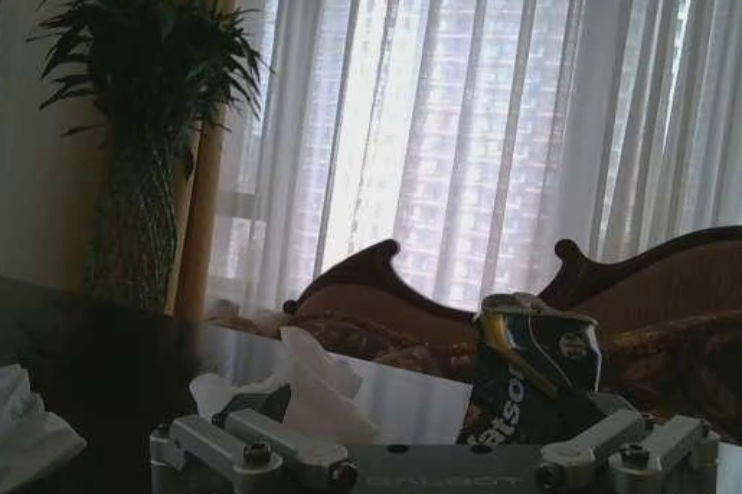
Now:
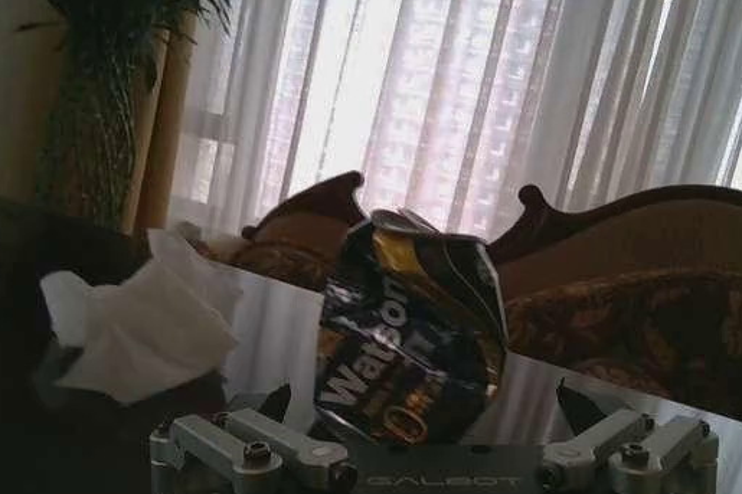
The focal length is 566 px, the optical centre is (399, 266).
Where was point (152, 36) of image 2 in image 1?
[187, 128]
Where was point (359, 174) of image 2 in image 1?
[394, 242]
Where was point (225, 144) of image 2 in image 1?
[257, 222]
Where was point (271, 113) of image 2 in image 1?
[301, 188]
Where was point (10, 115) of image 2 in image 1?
[56, 211]
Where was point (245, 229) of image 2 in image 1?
[286, 304]
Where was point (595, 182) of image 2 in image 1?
[626, 230]
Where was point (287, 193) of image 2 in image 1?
[321, 264]
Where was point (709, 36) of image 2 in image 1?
[723, 81]
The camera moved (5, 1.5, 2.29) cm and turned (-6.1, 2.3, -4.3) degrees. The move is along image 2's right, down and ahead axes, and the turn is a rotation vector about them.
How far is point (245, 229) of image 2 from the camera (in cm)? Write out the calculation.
Match in image 1: (286, 304)
Lens distortion: small
Corrected for the turn = (286, 304) rotated by (6.1, -2.3, 4.3) degrees = (262, 234)
Disparity in x = 262 − 245 = 17 px
Pixels from centre = 262 − 399 = -137 px
Depth = (focal length × move right − pixels from centre × move ahead) / disparity = (566 × 5 − (-137) × 2.29) / 17 = (2830 − (-313.73)) / 17 = 3143.73 / 17 = 184.9 cm
